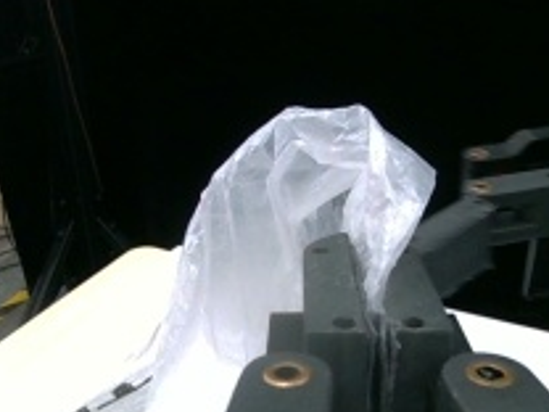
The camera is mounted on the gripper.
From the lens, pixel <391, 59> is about 116 centimeters away.
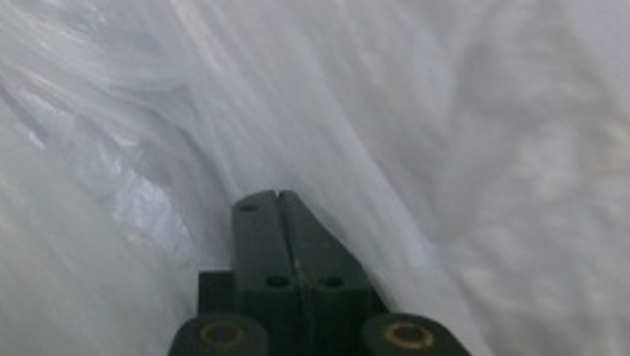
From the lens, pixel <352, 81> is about 12 centimeters away.
